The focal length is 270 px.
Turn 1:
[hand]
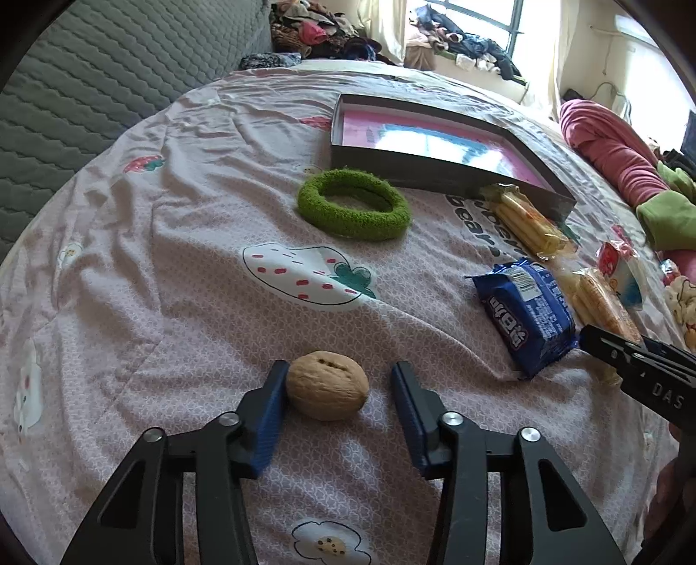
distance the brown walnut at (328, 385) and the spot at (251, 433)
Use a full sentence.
The estimated distance from the spot at (251, 433) to the brown walnut at (328, 385) is 1.4 in.
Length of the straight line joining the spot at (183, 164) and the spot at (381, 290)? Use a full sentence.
Measured point to point, the spot at (183, 164) and the spot at (381, 290) are 9.7 in apart.
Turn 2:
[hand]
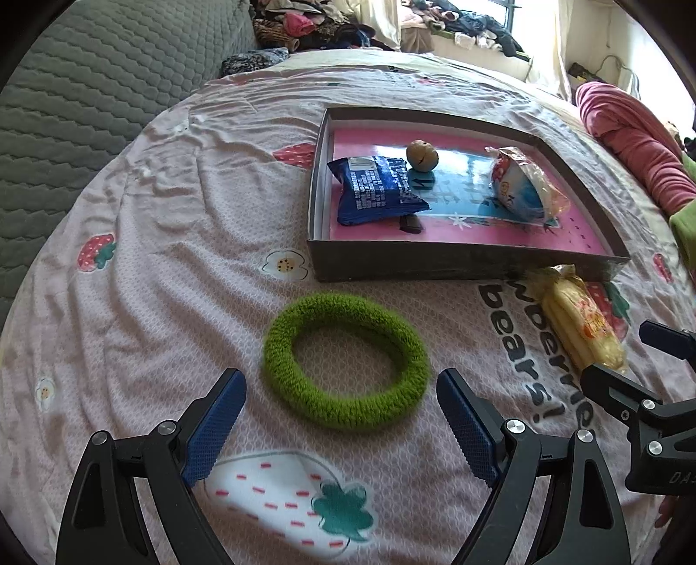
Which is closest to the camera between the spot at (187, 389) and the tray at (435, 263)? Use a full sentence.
Between the spot at (187, 389) and the tray at (435, 263), the lens is nearest to the spot at (187, 389).
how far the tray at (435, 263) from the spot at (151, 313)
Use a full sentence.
A straight line from the tray at (435, 263) to the spot at (151, 313) would be 7.3 in long.
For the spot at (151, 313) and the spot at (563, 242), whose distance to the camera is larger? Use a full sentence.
Comparing how far the spot at (151, 313) and the spot at (563, 242) are from the camera, the farther is the spot at (563, 242).
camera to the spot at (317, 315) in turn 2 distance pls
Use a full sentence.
The camera is separated from the spot at (317, 315) in turn 2 by 5.3 in.
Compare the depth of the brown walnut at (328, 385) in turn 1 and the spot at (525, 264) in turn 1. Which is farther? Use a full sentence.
Between the brown walnut at (328, 385) in turn 1 and the spot at (525, 264) in turn 1, the object deeper in the scene is the spot at (525, 264) in turn 1.
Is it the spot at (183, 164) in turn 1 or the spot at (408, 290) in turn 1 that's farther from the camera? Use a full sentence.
Seen from the camera, of the spot at (183, 164) in turn 1 and the spot at (408, 290) in turn 1 the further one is the spot at (183, 164) in turn 1.
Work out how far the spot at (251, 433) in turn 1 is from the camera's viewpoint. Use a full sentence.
The spot at (251, 433) in turn 1 has a depth from the camera of 2.7 in.
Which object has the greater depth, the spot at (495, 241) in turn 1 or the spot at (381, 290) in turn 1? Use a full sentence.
Comparing the spot at (495, 241) in turn 1 with the spot at (381, 290) in turn 1, the object at greater depth is the spot at (495, 241) in turn 1.
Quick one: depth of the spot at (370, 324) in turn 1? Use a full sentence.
The range from the camera to the spot at (370, 324) in turn 1 is 4.9 in.
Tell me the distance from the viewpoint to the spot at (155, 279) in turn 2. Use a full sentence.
The spot at (155, 279) in turn 2 lies at roughly 6.4 in from the camera.
